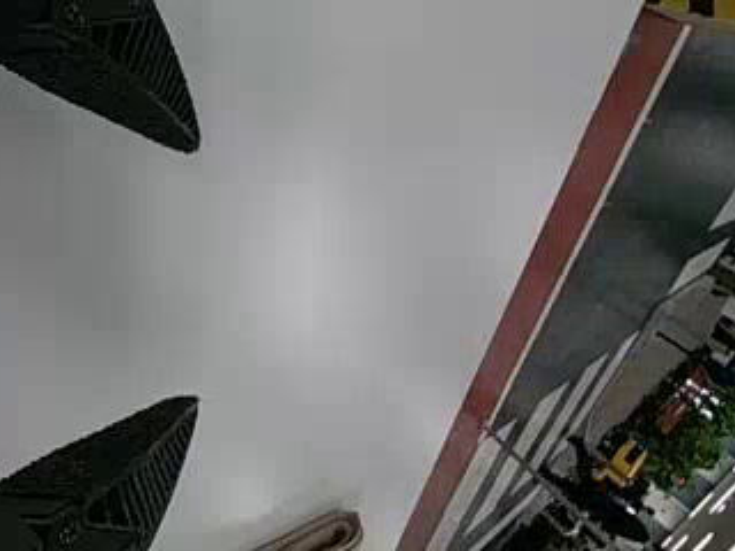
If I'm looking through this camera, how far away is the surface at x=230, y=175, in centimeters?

24.6

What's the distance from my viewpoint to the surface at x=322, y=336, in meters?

0.366

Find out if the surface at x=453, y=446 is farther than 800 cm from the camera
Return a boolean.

False

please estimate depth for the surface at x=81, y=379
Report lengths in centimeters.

25.7

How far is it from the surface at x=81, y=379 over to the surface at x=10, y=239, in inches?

3.4

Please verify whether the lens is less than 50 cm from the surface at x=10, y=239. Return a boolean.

True

